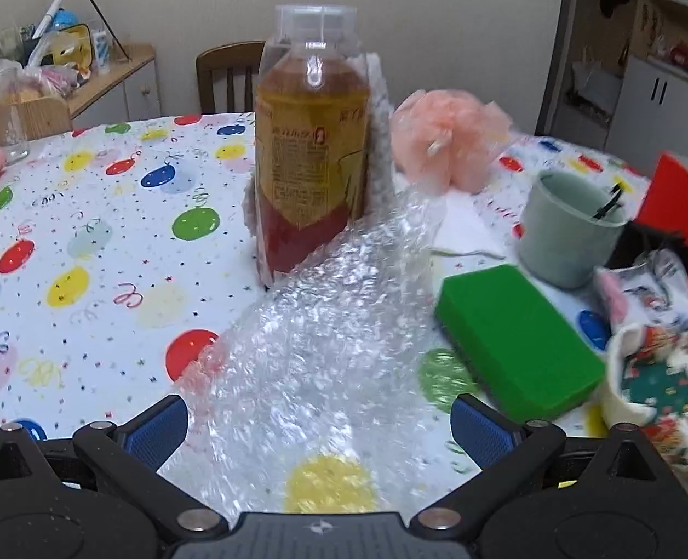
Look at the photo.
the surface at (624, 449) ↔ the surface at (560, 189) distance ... 29.3 centimetres
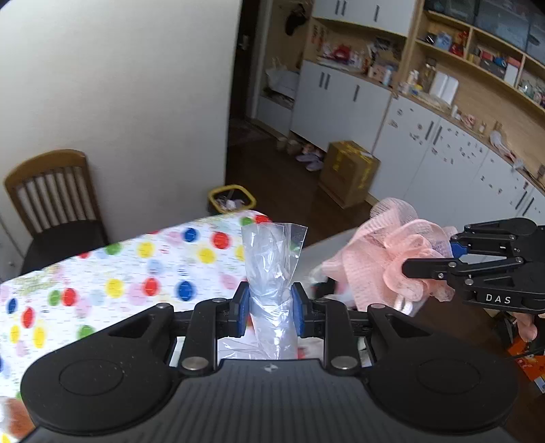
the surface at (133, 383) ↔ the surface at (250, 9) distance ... 305.4 centimetres
